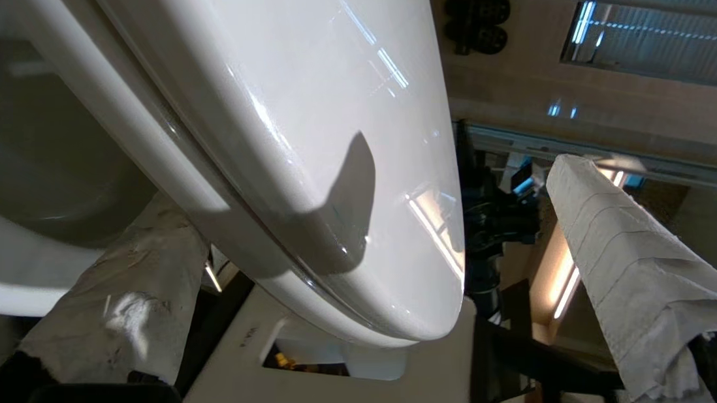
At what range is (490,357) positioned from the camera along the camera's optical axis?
34.5cm

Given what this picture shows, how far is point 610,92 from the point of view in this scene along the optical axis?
4.340 feet

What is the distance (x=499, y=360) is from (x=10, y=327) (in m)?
0.469

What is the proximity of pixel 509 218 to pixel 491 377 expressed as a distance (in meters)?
0.333

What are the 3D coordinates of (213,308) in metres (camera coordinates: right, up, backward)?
(-0.172, -0.126, -0.494)

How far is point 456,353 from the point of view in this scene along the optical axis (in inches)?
13.67

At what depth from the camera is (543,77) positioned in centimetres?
135.1

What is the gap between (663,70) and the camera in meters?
1.262

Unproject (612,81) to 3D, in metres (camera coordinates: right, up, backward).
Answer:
(0.773, 0.368, -1.308)

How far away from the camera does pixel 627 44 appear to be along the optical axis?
1.252 meters

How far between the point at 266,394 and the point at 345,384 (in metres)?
0.077

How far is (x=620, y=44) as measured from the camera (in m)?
1.259

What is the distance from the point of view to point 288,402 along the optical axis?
372 millimetres

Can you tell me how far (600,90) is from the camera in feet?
4.357

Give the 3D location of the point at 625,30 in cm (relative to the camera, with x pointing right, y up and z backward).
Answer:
(77.2, 49.6, -123.8)

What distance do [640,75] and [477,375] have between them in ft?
4.319
